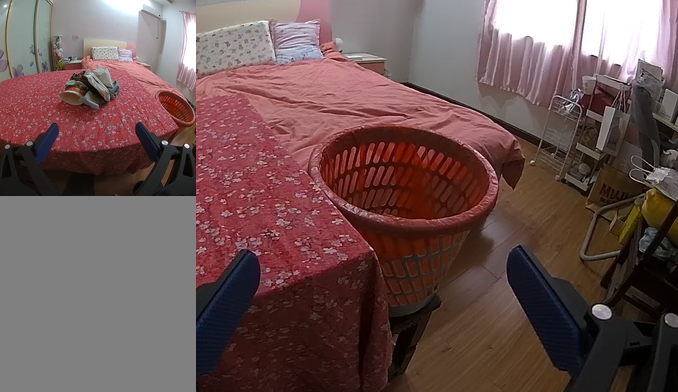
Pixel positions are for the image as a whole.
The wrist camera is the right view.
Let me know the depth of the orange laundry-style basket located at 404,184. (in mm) 566 millimeters
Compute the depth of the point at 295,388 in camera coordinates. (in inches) 11.9 inches
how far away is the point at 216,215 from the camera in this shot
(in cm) 24.2 centimeters
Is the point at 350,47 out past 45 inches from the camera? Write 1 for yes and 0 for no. 1
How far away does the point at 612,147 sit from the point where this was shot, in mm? 1616 millimeters
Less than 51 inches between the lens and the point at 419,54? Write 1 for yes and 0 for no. 0
